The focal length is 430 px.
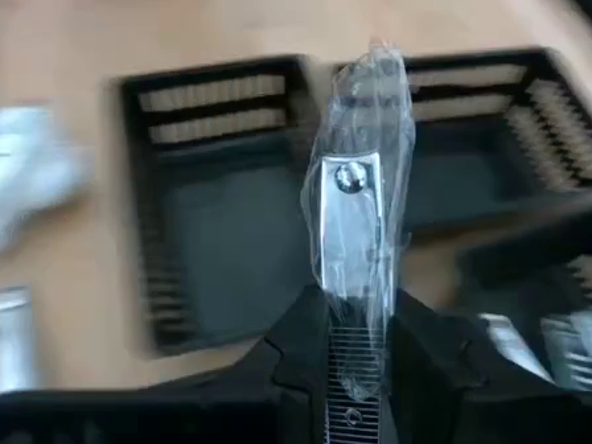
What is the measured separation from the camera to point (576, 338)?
226mm

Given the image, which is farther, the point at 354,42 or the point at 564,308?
the point at 354,42

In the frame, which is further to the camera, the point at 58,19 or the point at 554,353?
the point at 58,19

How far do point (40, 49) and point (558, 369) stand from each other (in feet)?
1.30

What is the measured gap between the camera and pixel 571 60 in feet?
1.15

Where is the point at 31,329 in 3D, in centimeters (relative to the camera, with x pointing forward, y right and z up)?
(22.0, -13.5, -5.5)

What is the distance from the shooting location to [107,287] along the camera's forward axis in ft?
0.77

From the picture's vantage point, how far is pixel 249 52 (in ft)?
1.08

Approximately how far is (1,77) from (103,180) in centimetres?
11.8

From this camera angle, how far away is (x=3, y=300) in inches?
8.83

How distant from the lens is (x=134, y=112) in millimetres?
244

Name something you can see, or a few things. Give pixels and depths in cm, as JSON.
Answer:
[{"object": "wrapped nail clipper", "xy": [349, 241], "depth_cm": 8.9}]

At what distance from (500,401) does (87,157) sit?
0.917 ft

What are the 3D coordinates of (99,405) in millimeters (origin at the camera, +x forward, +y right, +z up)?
(35, -16, -15)

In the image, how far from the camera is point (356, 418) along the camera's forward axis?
87 millimetres

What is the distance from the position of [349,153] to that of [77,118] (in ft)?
0.84

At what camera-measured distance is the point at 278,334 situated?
0.250ft

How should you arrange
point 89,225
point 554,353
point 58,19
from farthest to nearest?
point 58,19
point 89,225
point 554,353
